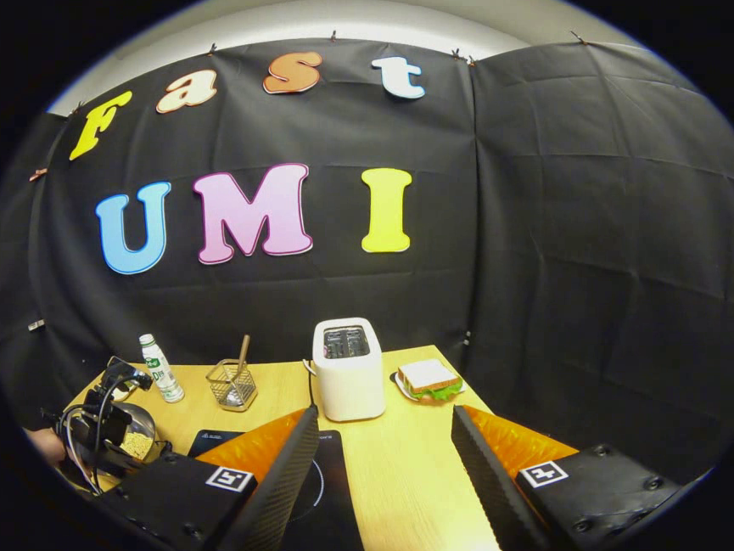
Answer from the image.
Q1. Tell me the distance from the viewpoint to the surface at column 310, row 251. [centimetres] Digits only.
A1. 85.6

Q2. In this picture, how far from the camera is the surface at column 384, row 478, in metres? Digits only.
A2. 0.311

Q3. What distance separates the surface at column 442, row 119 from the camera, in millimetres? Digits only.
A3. 900

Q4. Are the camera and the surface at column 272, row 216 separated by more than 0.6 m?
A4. yes

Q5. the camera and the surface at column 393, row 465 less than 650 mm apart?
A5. yes

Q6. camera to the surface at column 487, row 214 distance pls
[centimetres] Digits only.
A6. 93.7

